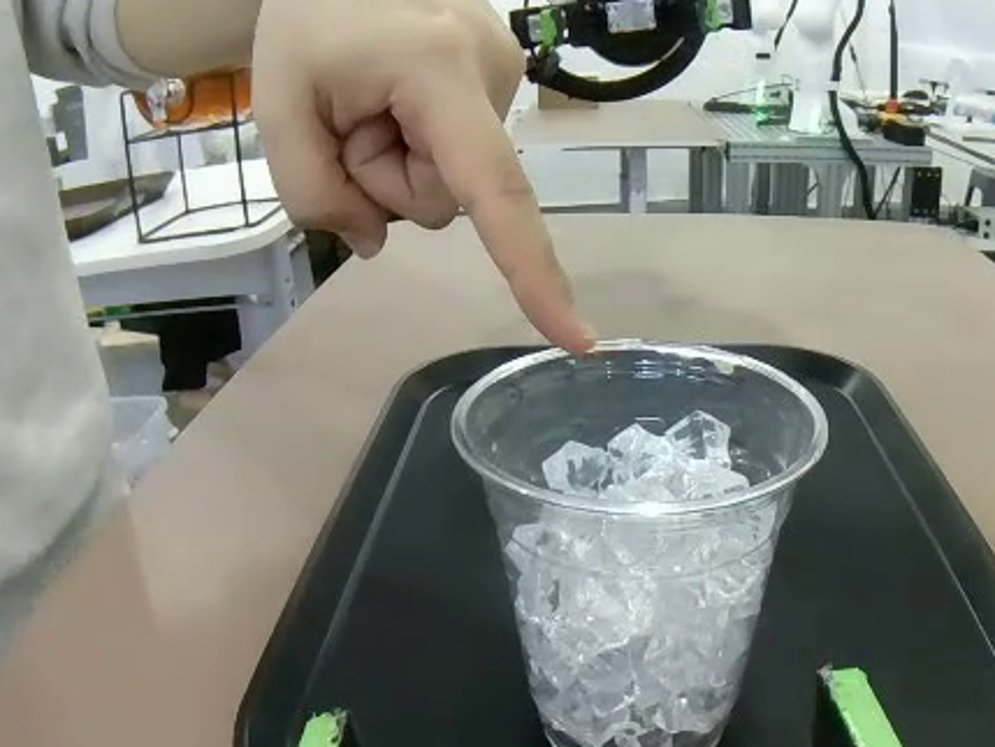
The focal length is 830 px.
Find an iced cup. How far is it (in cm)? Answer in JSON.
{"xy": [638, 465], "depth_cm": 23.3}
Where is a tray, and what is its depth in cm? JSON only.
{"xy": [397, 632], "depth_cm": 29.6}
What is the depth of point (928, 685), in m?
0.271
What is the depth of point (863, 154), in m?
2.210
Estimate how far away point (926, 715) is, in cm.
25.9
